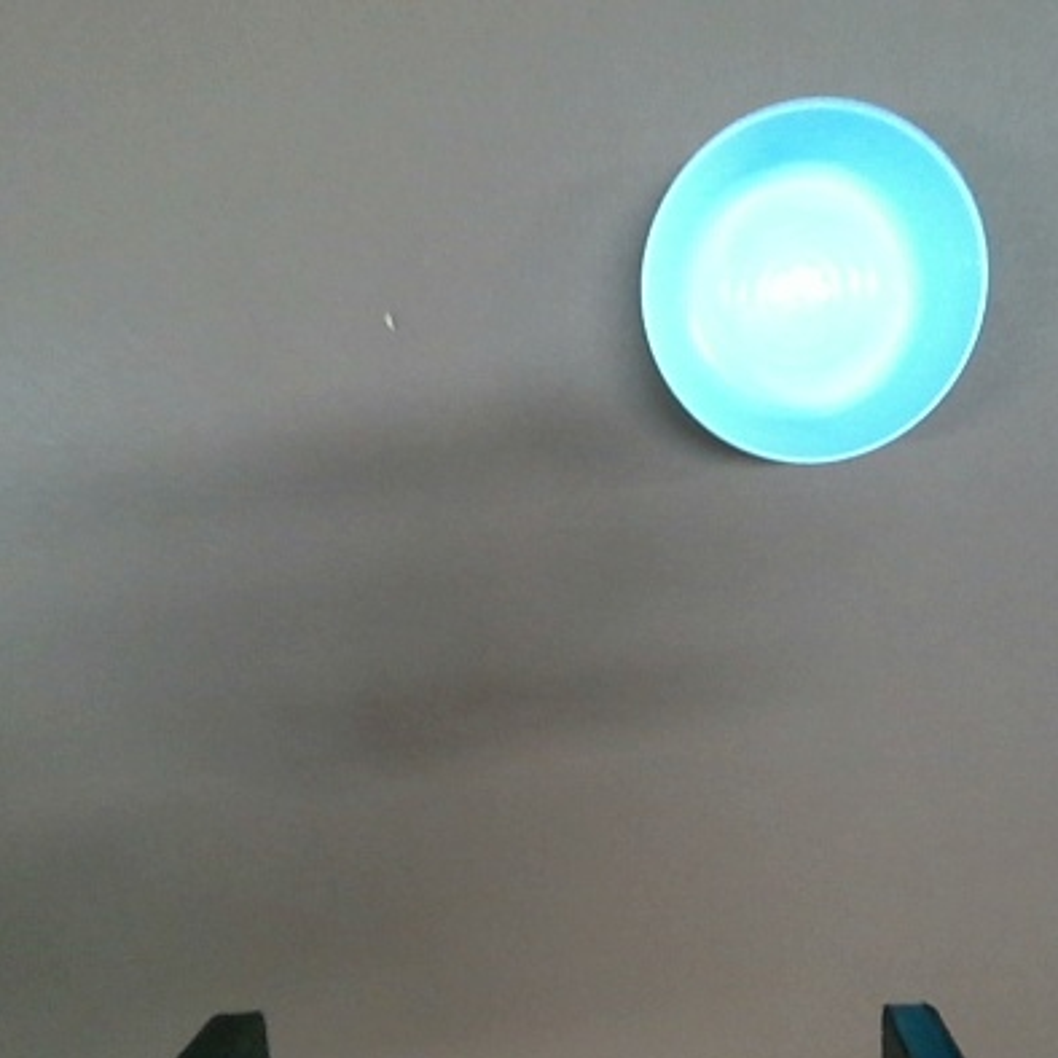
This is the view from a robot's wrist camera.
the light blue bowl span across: 12 centimeters
